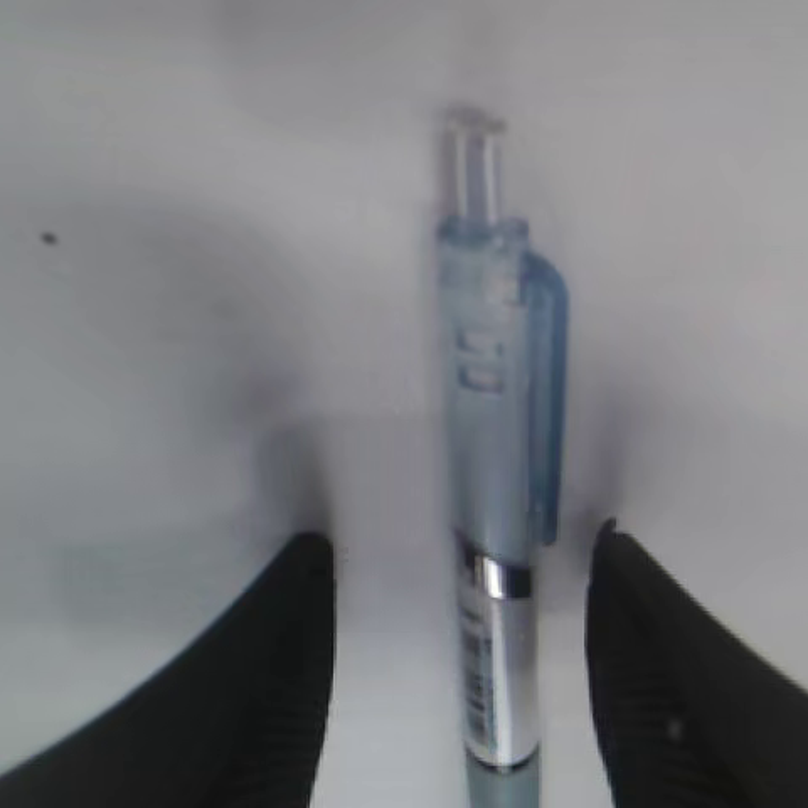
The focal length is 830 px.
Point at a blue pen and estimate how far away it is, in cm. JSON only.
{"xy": [502, 293], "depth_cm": 9.3}
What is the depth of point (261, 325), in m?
0.099
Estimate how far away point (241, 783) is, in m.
0.071
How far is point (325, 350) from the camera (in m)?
0.101
